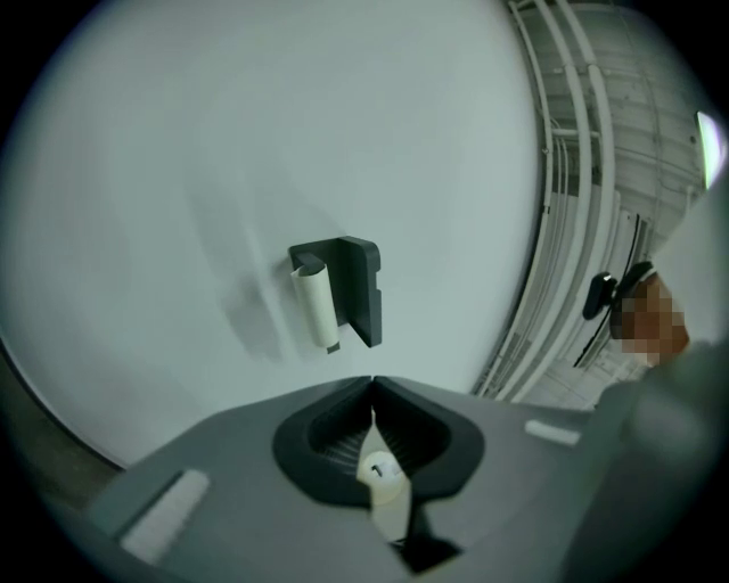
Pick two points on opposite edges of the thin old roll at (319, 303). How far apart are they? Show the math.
Physical size ≈ 3.5 cm
Edge pixels: (302, 308), (332, 300)
Size in the image = sqrt((332 - 302)^2 + (308 - 300)^2) = 31 px
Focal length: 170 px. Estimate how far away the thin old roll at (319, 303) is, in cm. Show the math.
Distance from the camera = focal length * physical size / size in the image = 170 * 3.5 / 31 = 19.2 cm
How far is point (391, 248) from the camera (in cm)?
29.4
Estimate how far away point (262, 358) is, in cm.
26.6
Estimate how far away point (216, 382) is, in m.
0.236
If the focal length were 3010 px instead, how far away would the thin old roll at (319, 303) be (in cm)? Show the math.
Distance from the camera = focal length * physical size / size in the image = 3010 * 3.5 / 31 = 339.8 cm
